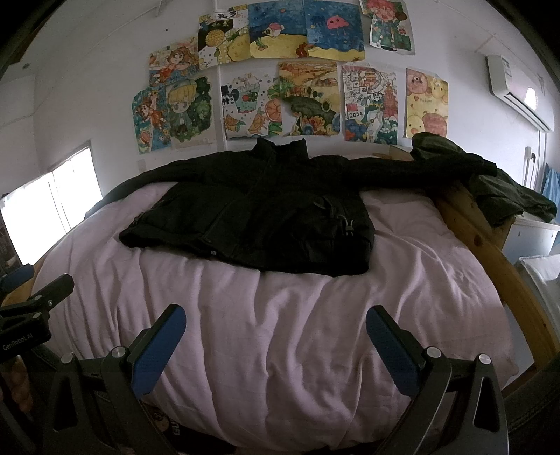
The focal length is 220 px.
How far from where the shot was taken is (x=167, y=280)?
0.287 metres

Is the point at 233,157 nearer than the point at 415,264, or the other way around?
the point at 415,264

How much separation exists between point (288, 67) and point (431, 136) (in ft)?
1.993

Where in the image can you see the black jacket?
(259, 217)

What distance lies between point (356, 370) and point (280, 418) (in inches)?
3.57

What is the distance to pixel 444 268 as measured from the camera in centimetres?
24.0

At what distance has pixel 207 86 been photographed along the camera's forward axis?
723 millimetres

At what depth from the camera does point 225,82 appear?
28.02 inches

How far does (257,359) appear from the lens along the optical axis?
0.199 metres

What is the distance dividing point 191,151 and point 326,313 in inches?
38.93

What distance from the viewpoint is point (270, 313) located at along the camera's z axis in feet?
0.789

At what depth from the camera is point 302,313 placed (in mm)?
237

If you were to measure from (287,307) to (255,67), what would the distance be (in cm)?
90.6

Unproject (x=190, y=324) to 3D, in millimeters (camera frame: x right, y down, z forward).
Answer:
(-106, 105, 234)

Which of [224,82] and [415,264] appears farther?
[224,82]

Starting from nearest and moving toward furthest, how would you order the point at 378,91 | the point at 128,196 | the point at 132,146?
the point at 128,196 < the point at 378,91 < the point at 132,146

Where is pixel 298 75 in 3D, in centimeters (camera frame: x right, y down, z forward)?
(9.0, -67.0, 67.5)

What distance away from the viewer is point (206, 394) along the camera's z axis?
0.168 meters
